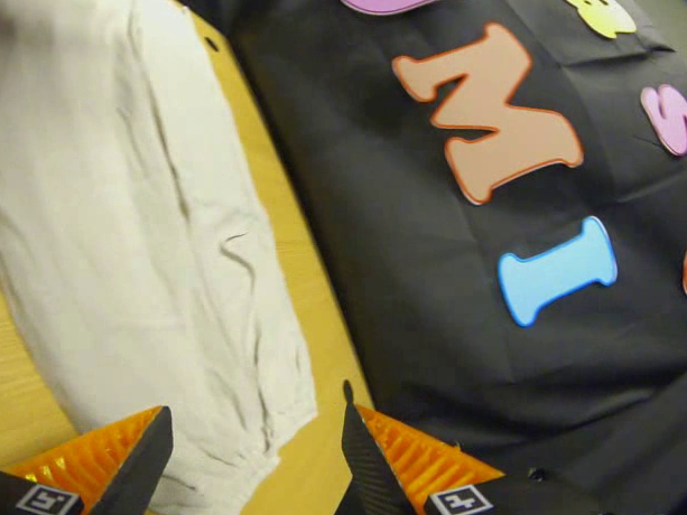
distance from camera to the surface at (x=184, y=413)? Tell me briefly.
24.7 centimeters.
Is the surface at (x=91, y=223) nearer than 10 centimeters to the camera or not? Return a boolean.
False
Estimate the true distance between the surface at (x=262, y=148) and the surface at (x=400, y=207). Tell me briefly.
That's roughly 33.7 centimeters.
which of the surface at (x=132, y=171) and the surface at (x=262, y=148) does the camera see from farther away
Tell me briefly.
The surface at (x=262, y=148) is the more distant one.
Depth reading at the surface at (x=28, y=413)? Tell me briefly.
I'd estimate 12.8 centimeters.
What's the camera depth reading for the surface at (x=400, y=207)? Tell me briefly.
The surface at (x=400, y=207) sits about 75.1 centimeters away.
